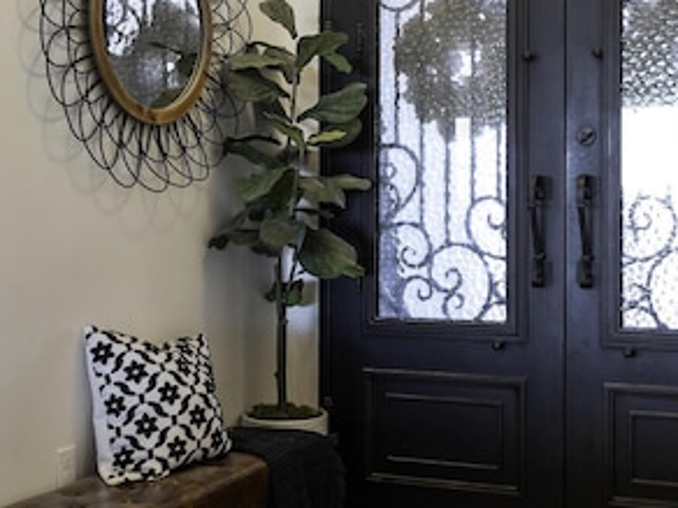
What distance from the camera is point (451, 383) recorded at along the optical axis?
13.0 ft

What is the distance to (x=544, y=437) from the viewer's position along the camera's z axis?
383cm

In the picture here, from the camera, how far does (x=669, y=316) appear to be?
3.64 meters

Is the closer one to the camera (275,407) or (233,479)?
(233,479)

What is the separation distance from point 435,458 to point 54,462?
4.89 ft

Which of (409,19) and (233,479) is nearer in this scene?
(233,479)

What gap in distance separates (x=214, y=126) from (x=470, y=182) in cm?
90

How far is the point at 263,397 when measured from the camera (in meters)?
4.04

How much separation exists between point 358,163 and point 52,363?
1.47m

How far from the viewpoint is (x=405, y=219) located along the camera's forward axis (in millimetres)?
4008

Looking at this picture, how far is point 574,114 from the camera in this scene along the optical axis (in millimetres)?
3722

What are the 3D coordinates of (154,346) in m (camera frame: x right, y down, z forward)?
(-0.52, 0.26, 3.21)

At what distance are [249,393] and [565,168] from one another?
133cm

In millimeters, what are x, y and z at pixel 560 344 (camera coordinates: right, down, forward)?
(745, 303, 3788)

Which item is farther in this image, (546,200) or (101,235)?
(546,200)

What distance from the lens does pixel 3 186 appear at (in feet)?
9.16

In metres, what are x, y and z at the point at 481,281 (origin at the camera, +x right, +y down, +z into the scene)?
(0.50, 0.10, 3.91)

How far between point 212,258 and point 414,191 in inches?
30.4

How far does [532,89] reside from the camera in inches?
149

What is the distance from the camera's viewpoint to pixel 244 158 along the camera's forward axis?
12.5 feet

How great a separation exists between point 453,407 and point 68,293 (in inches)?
59.9
